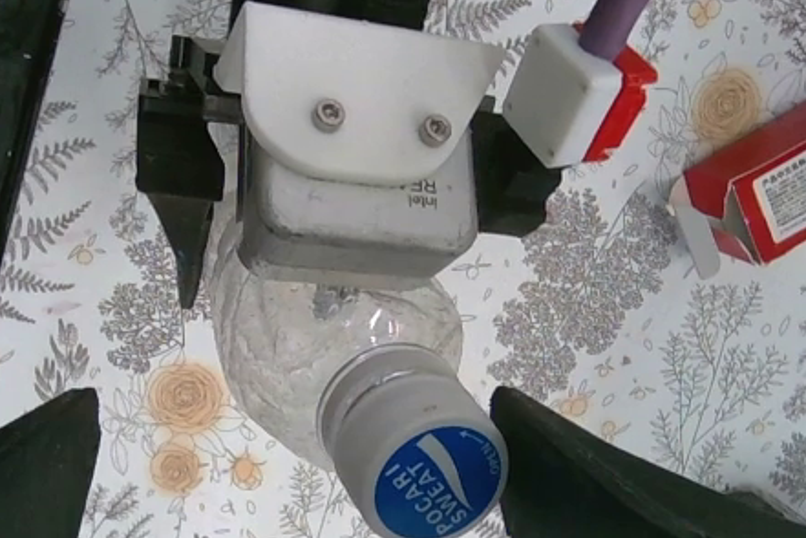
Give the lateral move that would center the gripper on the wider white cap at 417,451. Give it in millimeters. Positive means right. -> +22
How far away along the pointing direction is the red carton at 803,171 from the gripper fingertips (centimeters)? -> 19.7
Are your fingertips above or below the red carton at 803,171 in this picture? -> below
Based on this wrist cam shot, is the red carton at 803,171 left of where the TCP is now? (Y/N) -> N
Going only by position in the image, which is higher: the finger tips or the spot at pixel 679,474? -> the finger tips
